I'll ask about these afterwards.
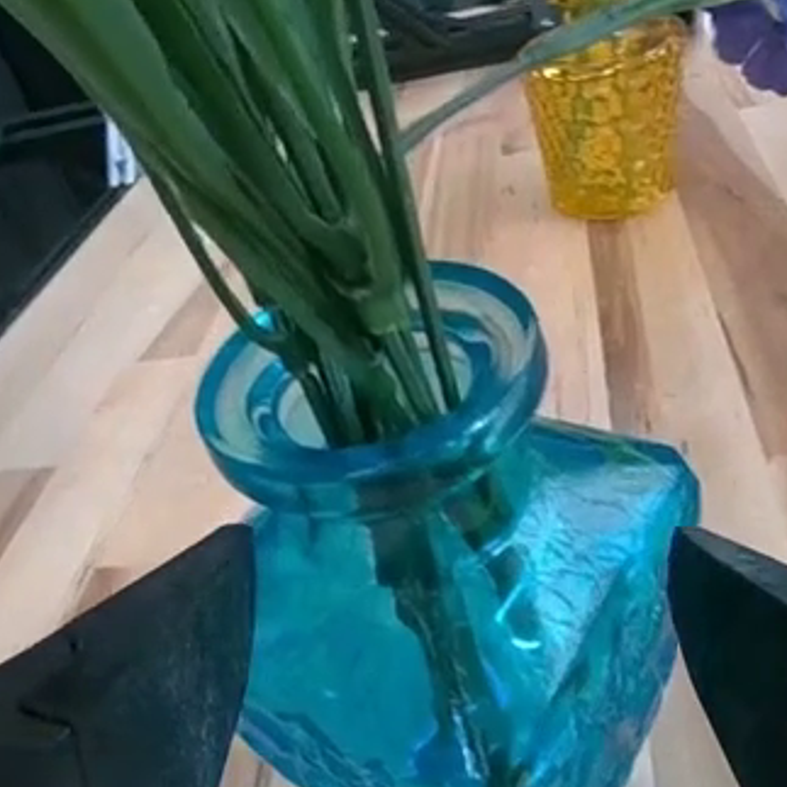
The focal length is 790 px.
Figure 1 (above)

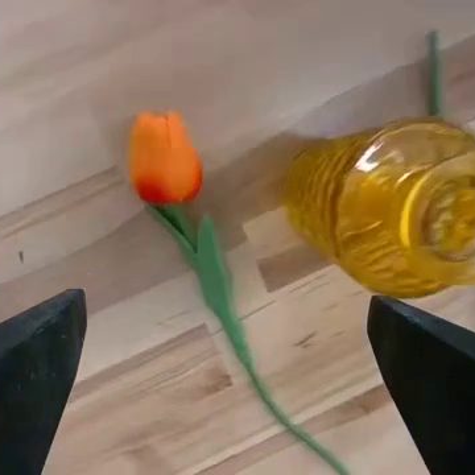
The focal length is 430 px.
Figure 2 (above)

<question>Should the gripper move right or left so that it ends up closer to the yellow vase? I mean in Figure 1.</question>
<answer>Right.</answer>
